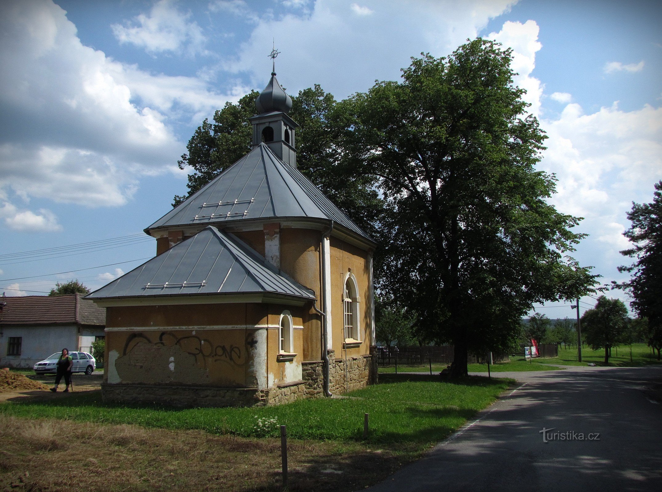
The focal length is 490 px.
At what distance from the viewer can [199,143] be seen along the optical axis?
104 feet

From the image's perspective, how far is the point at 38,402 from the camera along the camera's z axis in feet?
44.6

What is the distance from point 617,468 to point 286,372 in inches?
334

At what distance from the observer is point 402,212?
23344 millimetres

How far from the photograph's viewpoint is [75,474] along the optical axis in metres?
6.78

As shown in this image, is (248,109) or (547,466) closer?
(547,466)

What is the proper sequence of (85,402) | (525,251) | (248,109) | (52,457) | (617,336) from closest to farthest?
(52,457), (85,402), (525,251), (248,109), (617,336)

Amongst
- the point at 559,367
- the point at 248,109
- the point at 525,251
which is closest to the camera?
the point at 525,251

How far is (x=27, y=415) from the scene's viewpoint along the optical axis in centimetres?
1088

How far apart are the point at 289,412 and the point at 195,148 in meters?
23.9

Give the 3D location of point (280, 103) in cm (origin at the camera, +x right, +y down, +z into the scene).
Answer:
(-223, -635, 2167)

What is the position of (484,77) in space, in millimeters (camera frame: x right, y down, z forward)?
(7305, -8007, 23094)

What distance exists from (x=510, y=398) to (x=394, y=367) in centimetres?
2006

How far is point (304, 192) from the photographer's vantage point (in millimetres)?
18016

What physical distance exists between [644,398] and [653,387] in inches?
216

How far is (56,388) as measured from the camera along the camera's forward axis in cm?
1738

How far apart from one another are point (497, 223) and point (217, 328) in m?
13.8

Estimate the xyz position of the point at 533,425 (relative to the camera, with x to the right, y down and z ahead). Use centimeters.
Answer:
(465, 413, 1116)

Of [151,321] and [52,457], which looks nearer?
[52,457]

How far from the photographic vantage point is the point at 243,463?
25.3 ft

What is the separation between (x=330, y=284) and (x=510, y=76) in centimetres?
1438

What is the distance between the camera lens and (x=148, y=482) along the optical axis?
679cm
